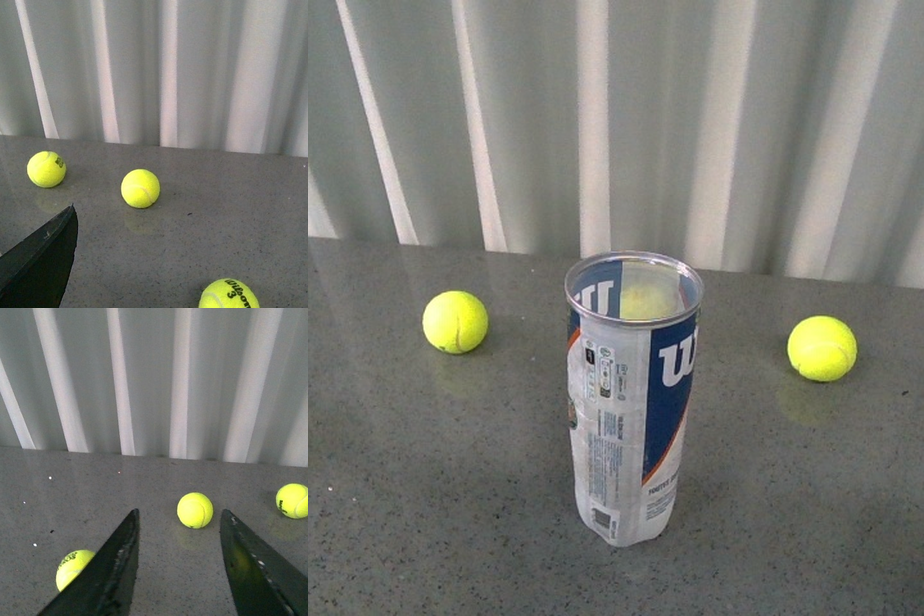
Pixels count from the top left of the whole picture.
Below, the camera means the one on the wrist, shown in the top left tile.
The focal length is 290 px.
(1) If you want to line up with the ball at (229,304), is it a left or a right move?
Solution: Right.
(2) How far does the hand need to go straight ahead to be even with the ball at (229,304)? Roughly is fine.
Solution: ~0.10 meters.
